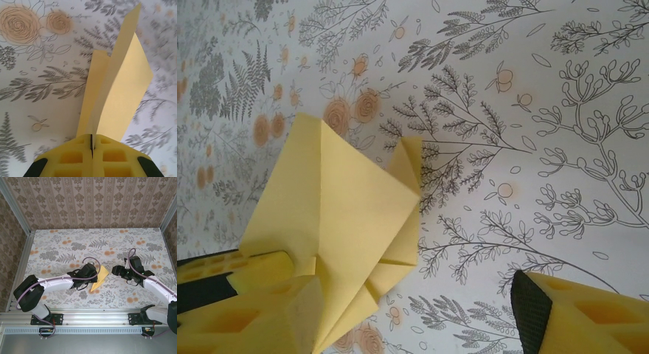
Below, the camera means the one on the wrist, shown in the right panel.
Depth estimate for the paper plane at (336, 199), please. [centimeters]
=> Roughly 18.1cm.
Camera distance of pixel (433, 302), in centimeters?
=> Roughly 20.4cm.
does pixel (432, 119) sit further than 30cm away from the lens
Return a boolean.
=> False
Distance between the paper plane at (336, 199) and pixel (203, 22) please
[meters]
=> Roughly 0.521m.
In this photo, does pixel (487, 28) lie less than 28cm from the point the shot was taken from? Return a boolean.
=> True
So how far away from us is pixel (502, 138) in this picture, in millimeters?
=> Roughly 176mm.
